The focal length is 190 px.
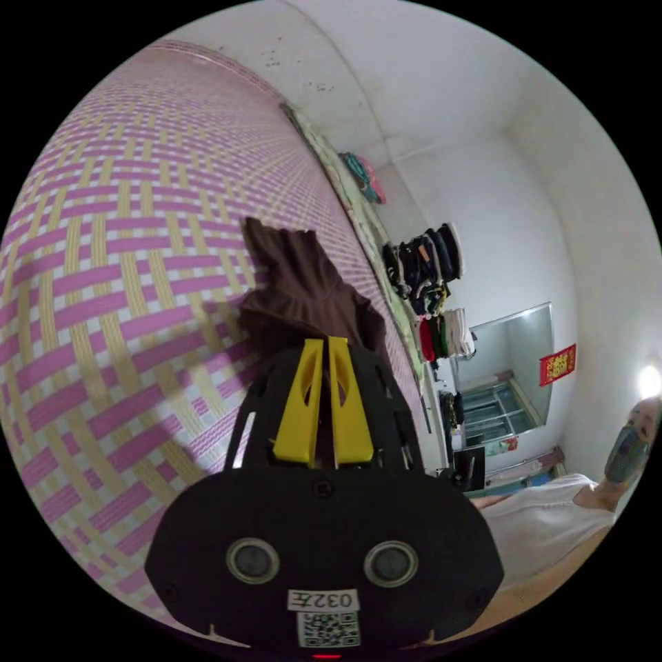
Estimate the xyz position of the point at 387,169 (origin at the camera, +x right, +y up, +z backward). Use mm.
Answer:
(689, 2118, -1824)

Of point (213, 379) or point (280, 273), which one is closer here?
point (213, 379)

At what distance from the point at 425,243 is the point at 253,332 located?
46.34 inches

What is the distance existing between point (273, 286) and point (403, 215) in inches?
95.14

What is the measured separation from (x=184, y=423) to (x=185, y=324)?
0.305 feet

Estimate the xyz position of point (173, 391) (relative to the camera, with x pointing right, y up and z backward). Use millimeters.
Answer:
(-138, -46, -130)

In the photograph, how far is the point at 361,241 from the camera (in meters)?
0.94

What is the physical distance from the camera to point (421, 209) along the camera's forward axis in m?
1.90

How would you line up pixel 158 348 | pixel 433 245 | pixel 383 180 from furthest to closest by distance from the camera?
pixel 383 180 → pixel 433 245 → pixel 158 348

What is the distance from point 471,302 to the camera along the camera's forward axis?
2.08m

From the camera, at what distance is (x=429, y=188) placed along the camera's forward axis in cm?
176.1

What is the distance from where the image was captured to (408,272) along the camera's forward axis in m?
1.04

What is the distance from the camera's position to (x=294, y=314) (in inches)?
11.23

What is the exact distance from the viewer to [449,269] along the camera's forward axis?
1005 millimetres

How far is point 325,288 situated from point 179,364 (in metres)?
0.31

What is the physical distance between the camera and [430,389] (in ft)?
7.23

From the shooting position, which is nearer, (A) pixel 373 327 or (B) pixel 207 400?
(B) pixel 207 400

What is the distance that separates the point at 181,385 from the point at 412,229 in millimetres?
2558

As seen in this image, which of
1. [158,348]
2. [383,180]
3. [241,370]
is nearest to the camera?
[158,348]

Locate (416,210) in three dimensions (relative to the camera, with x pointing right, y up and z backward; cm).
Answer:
(100.2, 153.5, -191.5)

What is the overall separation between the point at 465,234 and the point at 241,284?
2.61 meters

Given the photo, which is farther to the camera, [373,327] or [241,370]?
[373,327]

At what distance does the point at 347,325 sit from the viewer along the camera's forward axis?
1.481 ft
